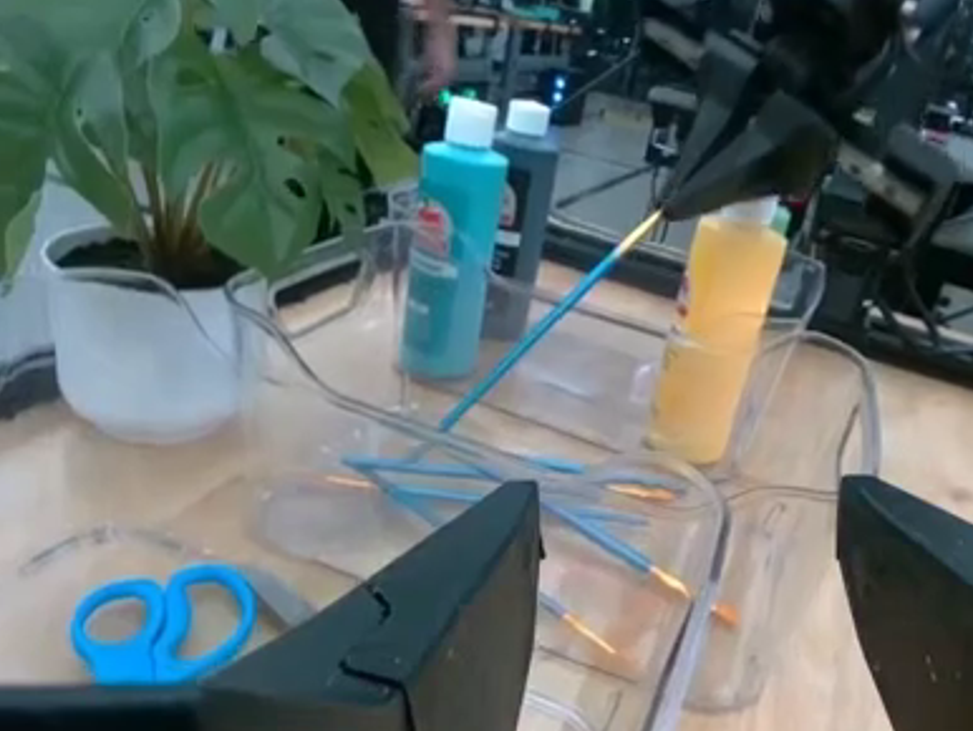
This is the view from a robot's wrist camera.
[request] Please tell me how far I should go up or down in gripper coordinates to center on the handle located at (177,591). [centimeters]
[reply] Down 12.4 cm.
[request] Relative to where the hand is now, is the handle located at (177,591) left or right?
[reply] Left.
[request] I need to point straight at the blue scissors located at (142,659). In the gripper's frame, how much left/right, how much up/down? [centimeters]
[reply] Left 16.1 cm; down 12.5 cm.
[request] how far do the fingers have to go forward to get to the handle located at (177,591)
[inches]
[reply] 6.0 in.
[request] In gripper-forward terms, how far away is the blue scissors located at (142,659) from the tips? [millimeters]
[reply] 116 mm.
